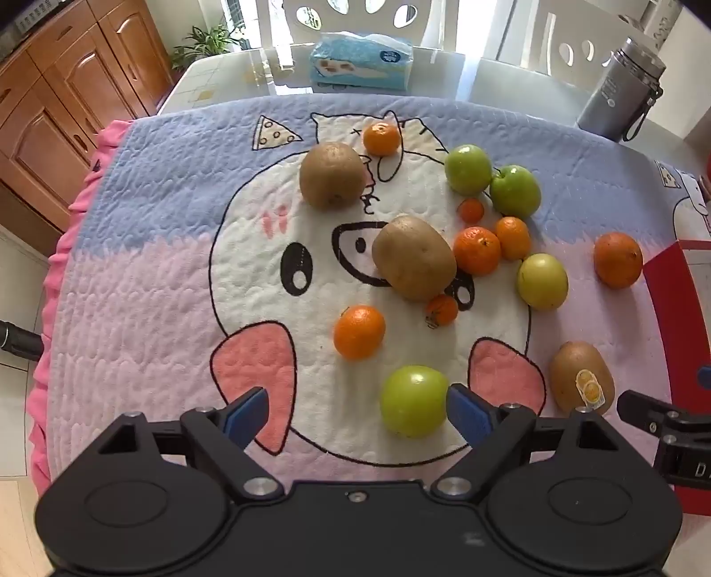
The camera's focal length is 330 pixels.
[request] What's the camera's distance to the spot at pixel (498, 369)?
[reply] about 0.246 m
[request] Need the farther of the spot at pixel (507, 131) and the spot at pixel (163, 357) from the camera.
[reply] the spot at pixel (507, 131)
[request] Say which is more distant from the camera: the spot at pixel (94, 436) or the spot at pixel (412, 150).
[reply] the spot at pixel (412, 150)
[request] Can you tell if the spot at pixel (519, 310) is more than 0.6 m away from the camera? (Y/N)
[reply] N
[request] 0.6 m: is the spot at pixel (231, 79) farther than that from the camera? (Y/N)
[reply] N
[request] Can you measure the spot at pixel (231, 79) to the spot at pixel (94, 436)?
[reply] about 0.515 m
